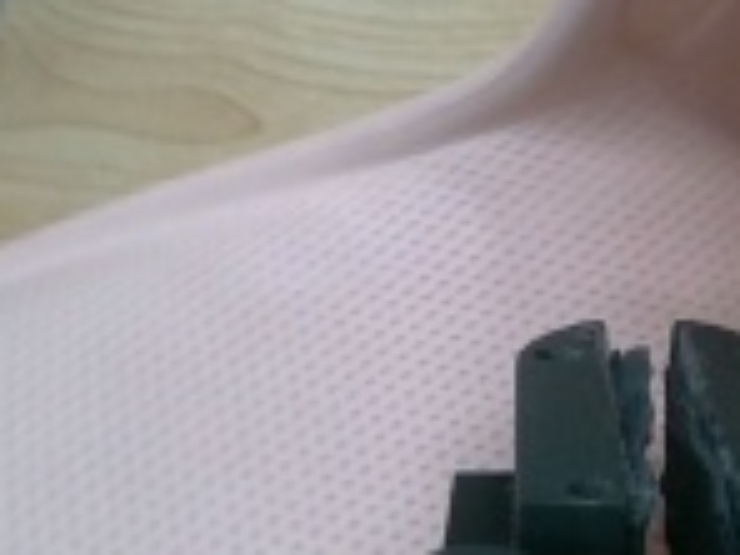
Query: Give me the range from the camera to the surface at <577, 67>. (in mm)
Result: about 159 mm
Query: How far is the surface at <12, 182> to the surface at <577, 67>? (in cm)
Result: about 9.9 cm
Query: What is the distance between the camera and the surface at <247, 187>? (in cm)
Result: about 17.4 cm
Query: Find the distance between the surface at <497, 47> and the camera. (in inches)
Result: about 7.2 in
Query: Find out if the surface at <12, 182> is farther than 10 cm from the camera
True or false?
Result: true
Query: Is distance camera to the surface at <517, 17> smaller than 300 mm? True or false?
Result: true
